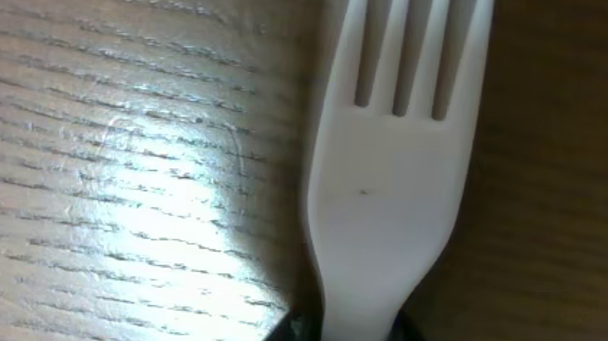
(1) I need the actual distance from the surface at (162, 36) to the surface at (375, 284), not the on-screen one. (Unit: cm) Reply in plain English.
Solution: Measured in 3D, the distance from the surface at (162, 36) to the surface at (375, 284) is 5.6 cm.
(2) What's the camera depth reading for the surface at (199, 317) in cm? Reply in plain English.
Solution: Relative to the camera, the surface at (199, 317) sits at a depth of 9.8 cm.
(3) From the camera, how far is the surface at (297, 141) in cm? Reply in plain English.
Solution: Measured from the camera, the surface at (297, 141) is 8.3 cm away.
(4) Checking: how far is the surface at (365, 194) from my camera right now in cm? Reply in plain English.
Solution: The surface at (365, 194) lies at roughly 7.8 cm from the camera.
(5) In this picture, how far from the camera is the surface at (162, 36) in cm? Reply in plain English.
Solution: The surface at (162, 36) lies at roughly 7.9 cm from the camera.
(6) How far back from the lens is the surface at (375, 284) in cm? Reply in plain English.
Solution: The camera is separated from the surface at (375, 284) by 8.3 cm.
